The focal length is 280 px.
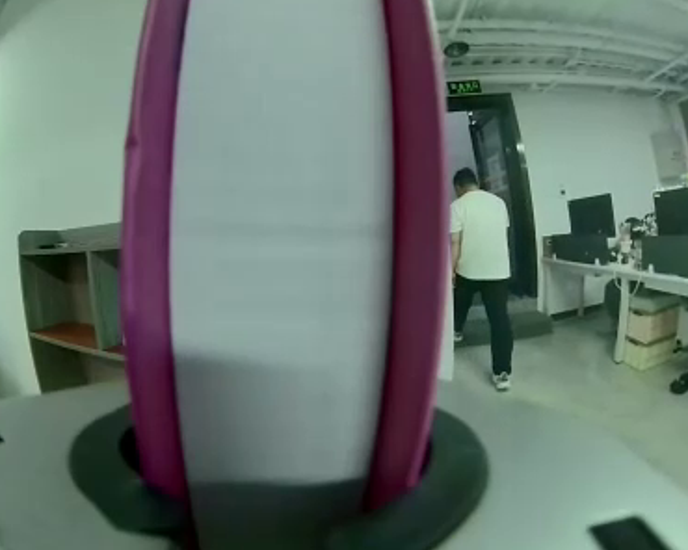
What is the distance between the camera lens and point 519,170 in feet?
9.152

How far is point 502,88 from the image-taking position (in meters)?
2.637

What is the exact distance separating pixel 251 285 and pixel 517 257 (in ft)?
11.539

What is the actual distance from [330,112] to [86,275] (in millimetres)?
839

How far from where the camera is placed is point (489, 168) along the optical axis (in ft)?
9.855

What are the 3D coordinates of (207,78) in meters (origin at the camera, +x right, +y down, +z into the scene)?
(-0.025, -0.038, 0.041)

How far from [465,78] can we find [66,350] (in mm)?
3277

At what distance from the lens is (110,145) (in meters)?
0.481

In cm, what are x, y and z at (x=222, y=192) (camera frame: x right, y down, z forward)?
(-2.2, -1.5, 4.7)

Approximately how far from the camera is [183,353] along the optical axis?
0.172 feet

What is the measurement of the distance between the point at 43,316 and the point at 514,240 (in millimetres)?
3659

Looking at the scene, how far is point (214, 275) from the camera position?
0.050 meters

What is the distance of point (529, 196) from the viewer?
278.9cm

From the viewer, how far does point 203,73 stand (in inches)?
1.61
